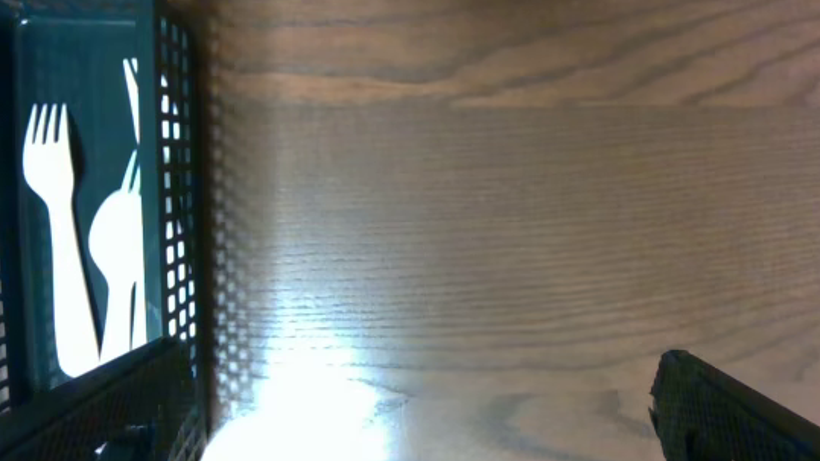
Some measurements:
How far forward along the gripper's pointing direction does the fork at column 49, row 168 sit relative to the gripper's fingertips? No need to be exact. Around 0.19 meters to go.
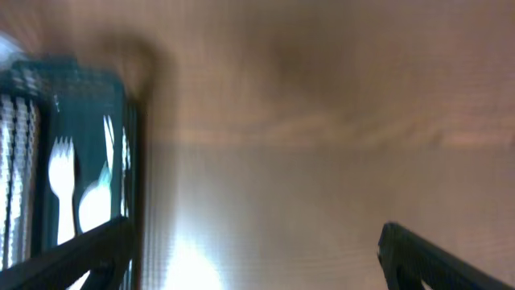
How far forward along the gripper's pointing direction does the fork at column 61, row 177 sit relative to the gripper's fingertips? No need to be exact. Around 0.18 meters to go.
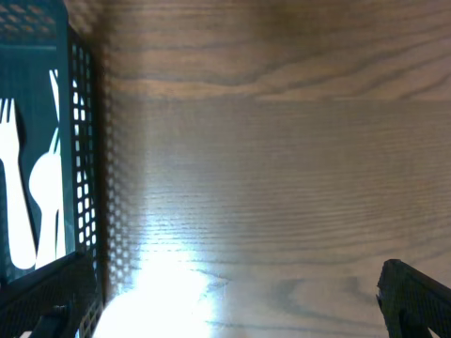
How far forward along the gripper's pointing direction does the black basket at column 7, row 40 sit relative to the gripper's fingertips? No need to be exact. Around 0.21 meters to go.
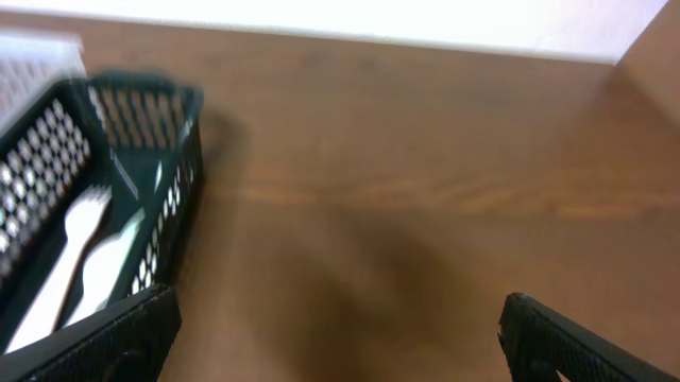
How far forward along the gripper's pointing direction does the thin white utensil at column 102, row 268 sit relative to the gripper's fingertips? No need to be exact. Around 0.14 meters to go.
